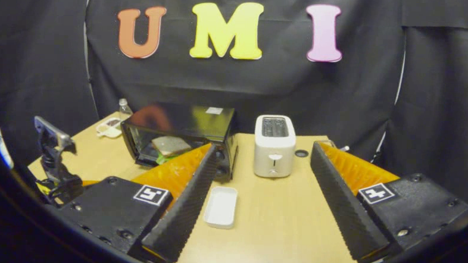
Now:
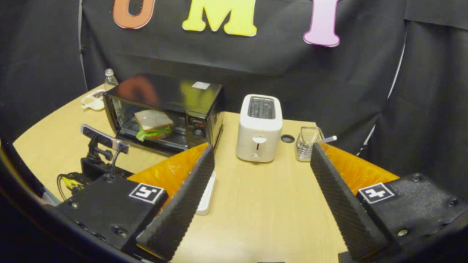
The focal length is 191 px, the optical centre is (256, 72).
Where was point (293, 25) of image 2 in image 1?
[296, 44]
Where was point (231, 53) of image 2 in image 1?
[239, 76]
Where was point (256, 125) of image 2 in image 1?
[271, 144]
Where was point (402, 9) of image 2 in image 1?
[398, 16]
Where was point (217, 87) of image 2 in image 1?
[230, 111]
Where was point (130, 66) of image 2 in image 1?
[142, 96]
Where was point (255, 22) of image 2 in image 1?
[259, 45]
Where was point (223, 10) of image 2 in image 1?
[228, 35]
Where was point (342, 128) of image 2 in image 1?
[354, 138]
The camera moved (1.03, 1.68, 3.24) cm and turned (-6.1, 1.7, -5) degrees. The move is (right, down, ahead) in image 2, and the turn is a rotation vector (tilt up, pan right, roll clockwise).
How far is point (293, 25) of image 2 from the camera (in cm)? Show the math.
In image 1: (296, 44)
Lens distortion: too large to triangulate
Depth by eye ≈ 78.8 cm
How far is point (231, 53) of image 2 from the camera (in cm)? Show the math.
In image 1: (239, 76)
Lens distortion: small
With the camera's turn undone = (239, 76) rotated by (6.1, -1.7, 5) degrees = (234, 54)
Parallax in x = 234 - 231 = 3 px, too small to triangulate
Depth by eye ≈ 84.0 cm
